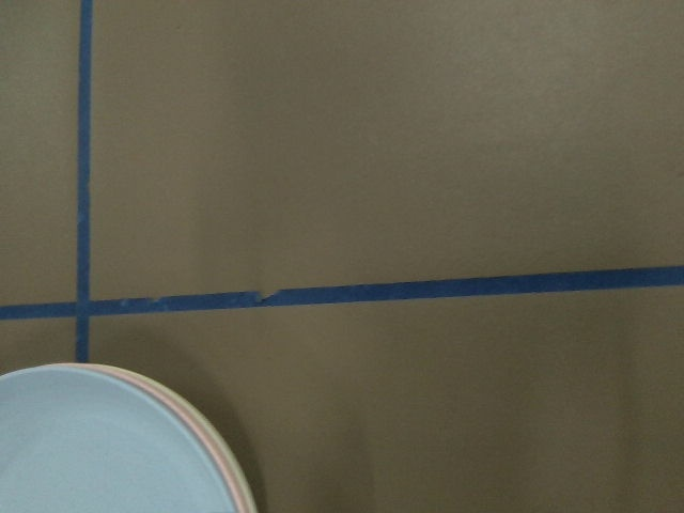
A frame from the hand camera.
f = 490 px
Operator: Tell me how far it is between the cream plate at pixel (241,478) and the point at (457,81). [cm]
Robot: 25.0
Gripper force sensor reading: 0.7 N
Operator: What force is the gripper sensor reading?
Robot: 0.7 N
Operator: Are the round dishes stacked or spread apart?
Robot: Stacked together
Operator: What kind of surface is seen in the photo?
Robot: A flat brown surface
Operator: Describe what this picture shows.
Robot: A stack of round, pale dishes sits in the lower left corner of a brown surface marked with crossing strips of blue tape.
